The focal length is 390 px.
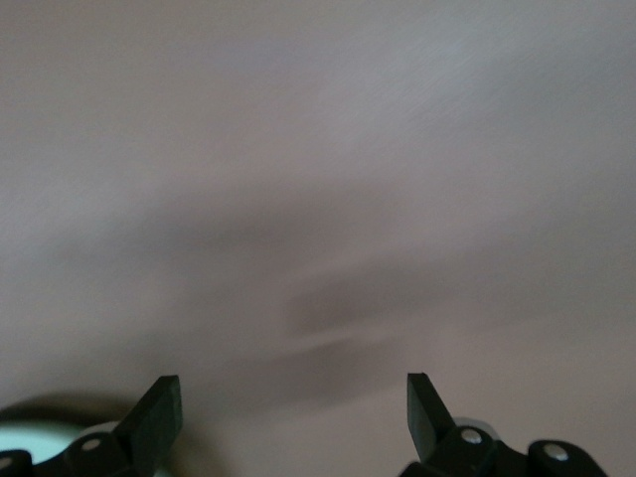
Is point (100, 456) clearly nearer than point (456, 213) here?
Yes

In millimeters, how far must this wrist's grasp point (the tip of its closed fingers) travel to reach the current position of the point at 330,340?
52

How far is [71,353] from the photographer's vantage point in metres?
0.216

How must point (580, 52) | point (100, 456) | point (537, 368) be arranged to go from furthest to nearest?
1. point (537, 368)
2. point (580, 52)
3. point (100, 456)

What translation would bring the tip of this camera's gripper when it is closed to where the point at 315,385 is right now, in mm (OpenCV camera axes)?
(8, 23, 55)

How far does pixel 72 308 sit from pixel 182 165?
0.337 feet

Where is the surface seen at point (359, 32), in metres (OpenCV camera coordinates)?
(0.018, -0.098, 0.180)

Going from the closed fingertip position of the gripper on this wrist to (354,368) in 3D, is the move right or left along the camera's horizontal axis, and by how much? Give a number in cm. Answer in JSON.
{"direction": "right", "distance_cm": 3.0}

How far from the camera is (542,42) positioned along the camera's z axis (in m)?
0.179

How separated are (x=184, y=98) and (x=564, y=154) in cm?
19.1

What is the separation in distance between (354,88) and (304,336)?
13.2 cm

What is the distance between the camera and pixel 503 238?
0.655 feet

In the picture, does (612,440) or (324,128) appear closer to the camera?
(324,128)

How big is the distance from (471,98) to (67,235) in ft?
0.717

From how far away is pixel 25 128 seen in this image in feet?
0.627

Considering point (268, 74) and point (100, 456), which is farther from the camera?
point (268, 74)

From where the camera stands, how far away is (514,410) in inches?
8.72

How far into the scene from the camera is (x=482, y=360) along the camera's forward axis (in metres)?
0.215

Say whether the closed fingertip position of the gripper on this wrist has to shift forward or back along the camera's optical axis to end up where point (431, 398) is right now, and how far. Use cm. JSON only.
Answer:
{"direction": "back", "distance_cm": 3.8}

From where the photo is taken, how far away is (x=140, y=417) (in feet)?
0.384

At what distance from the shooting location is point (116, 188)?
0.197m

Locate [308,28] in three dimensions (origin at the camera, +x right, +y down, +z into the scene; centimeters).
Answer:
(-0.5, -10.0, 18.0)

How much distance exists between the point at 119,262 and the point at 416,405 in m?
0.165

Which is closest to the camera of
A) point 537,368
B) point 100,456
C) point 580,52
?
point 100,456

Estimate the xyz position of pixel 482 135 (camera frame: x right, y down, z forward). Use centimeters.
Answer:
(8.0, -5.2, 18.9)

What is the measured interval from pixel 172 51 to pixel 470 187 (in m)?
0.161

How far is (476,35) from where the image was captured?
0.588 feet
